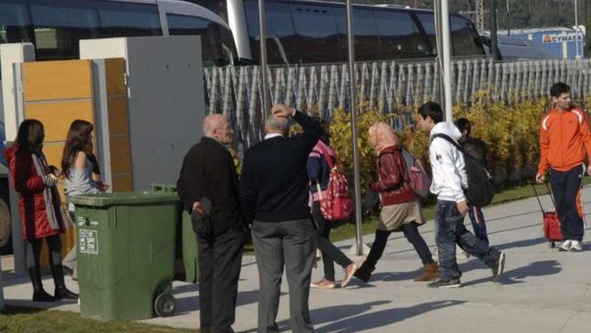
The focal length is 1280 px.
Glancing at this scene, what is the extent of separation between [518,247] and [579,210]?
105 cm

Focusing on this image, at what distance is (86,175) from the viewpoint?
35.9 feet

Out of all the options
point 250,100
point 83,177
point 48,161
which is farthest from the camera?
point 250,100

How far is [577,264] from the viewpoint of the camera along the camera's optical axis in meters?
12.5

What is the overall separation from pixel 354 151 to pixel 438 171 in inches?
107

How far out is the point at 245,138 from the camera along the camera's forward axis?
58.3ft

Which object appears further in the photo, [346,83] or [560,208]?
[346,83]

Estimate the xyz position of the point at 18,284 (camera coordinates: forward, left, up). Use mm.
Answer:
(12344, 2670, -1139)

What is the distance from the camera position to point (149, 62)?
44.2 ft

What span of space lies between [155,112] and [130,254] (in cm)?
407

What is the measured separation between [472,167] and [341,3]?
2081 centimetres

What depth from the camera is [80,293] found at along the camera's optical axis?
33.1 ft

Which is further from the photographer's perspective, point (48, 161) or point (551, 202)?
point (551, 202)

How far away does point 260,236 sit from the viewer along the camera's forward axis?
341 inches

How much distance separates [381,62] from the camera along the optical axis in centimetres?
2133

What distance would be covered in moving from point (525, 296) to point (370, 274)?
1.54m

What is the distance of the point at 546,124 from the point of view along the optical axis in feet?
44.3

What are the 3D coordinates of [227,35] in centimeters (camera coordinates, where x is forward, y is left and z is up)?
(2594, 138, 264)

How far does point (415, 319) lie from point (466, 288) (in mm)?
1691

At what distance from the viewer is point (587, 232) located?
15430 millimetres

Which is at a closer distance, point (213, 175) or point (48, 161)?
point (213, 175)

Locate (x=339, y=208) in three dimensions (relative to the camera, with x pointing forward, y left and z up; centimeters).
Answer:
(1119, -38, -36)

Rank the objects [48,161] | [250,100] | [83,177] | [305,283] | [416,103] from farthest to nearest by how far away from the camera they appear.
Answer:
[416,103] → [250,100] → [48,161] → [83,177] → [305,283]
